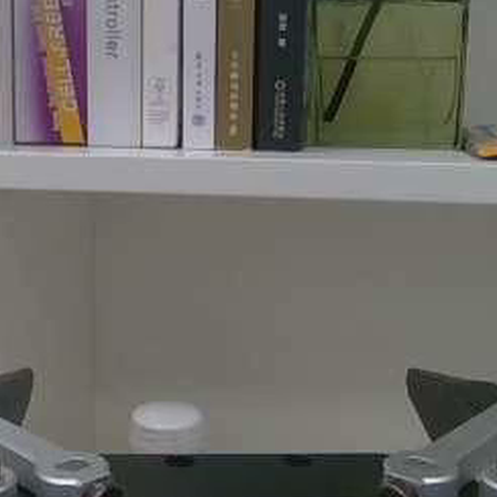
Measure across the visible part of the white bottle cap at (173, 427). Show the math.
True size ≈ 3.8 cm
Opposite edges: (131, 427), (202, 427)
Size in the image = 202 - 131 = 71 px
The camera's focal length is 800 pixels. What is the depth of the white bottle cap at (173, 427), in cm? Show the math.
Distance = focal length * true size / size in the image = 800 * 3.8 / 71 = 42.8 cm
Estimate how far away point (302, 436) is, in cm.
63.6
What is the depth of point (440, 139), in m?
0.465
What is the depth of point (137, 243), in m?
0.636
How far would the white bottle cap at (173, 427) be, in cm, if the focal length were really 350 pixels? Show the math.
Distance = focal length * true size / size in the image = 350 * 3.8 / 71 = 18.7 cm
